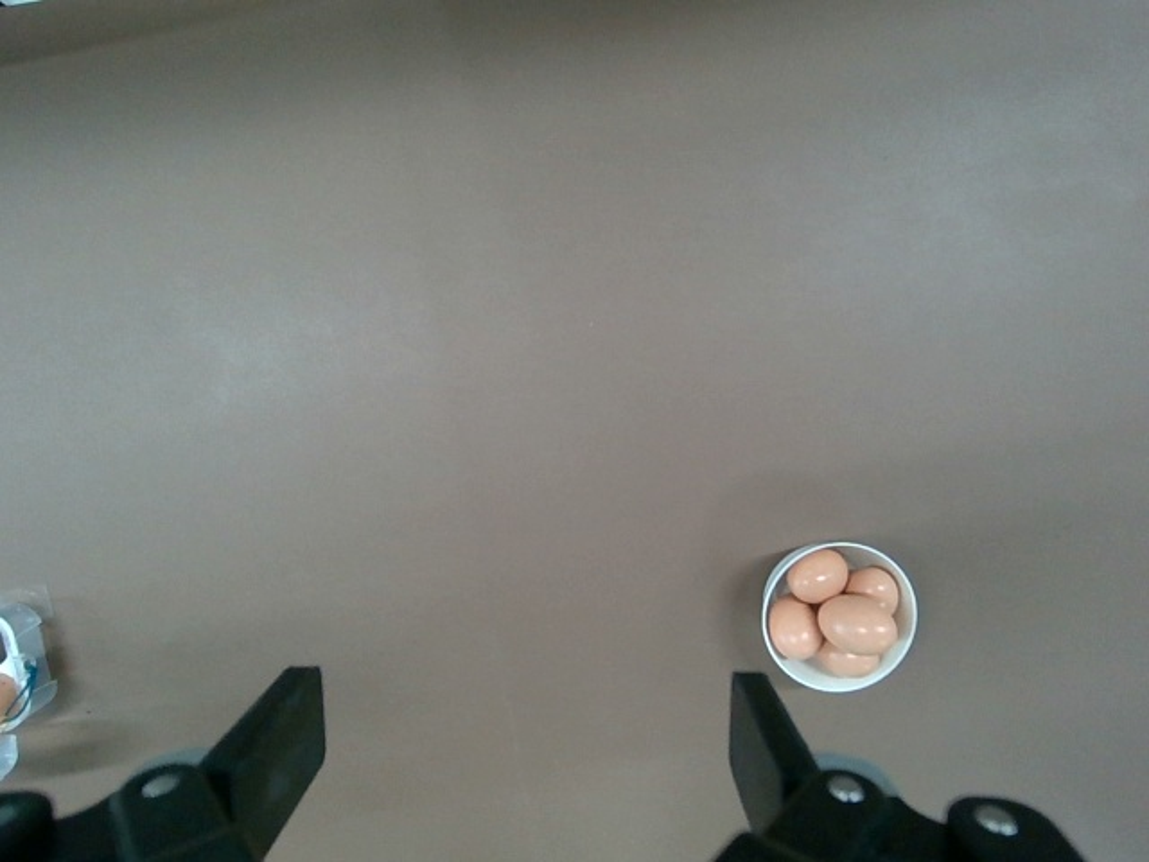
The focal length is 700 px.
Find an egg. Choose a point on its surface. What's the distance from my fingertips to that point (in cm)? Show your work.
Where the fingertips would meet: pixel (533, 686), depth: about 16.4 cm
Egg: pixel (855, 624), depth: about 50.3 cm
Ahead = object depth - fingertip depth = 50.3 - 16.4 = 33.9 cm
Right of the fingertips: about 21.2 cm
Down from the fingertips: about 7.9 cm
Distance = sqrt(ahead^2 + right^2 + down^2) = sqrt(33.9^2 + 21.2^2 + 7.9^2) = 40.8 cm
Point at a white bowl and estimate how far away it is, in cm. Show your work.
Position in the image: (859, 555)
Opposite edges: (839, 543), (839, 692)
Span in the image = 692 - 543 = 149 px
Actual span: about 11.4 cm
Distance from the camera = focal length * actual span / span in the image = 700 * 11.4 / 149 = 53.6 cm
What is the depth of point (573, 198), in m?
0.550
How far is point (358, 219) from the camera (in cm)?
55.6
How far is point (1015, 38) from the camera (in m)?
0.531
